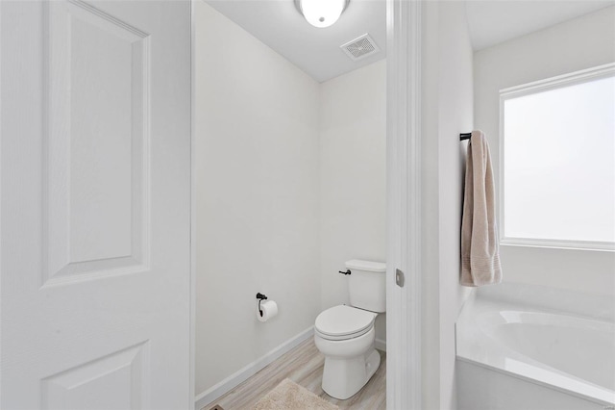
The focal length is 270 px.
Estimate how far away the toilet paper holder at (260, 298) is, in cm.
196.0
